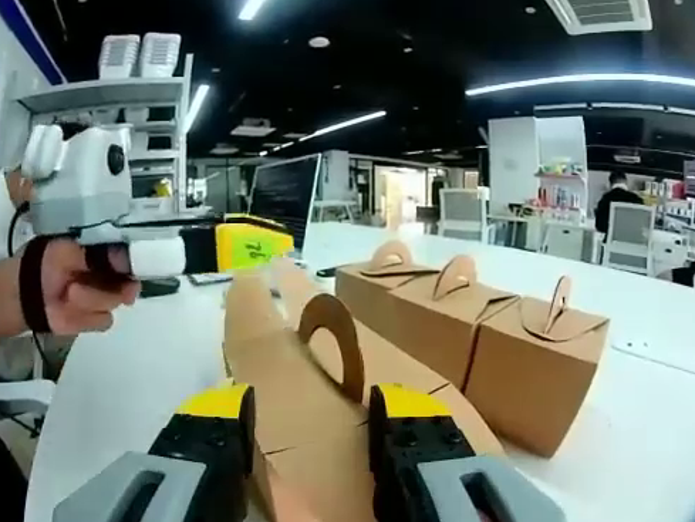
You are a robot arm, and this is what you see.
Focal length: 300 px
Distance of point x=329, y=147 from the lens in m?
5.25
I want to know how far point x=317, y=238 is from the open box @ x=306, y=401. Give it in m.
0.97
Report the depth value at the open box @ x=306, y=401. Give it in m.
0.12
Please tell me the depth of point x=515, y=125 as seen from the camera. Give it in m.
4.06
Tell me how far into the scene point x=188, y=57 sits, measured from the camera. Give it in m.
1.47
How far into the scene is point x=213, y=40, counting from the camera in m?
2.29
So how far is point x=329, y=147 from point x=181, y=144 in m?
3.88
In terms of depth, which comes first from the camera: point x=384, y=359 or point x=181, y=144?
point x=384, y=359
